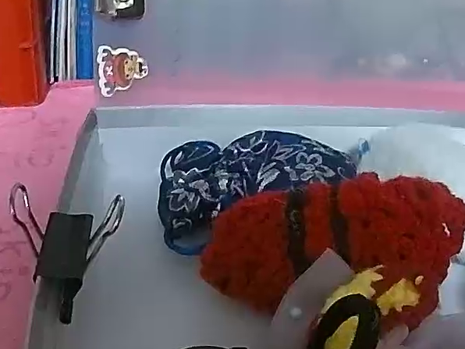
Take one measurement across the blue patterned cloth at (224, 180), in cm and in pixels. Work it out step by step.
Physical span ≈ 7.2 cm
Endpoints: (158, 214), (310, 138)
Apparent span = √((310 - 158)² + (214 - 138)²) = 170 px
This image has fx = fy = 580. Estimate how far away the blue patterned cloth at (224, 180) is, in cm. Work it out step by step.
Distance from the camera = focal length · physical span / apparent span = 580 · 7.2 / 170 = 24.6 cm
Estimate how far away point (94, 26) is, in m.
0.308
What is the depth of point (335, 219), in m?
0.184
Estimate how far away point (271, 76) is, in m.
0.364
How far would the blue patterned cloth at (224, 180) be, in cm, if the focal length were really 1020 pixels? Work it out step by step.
Distance from the camera = focal length · physical span / apparent span = 1020 · 7.2 / 170 = 43.2 cm
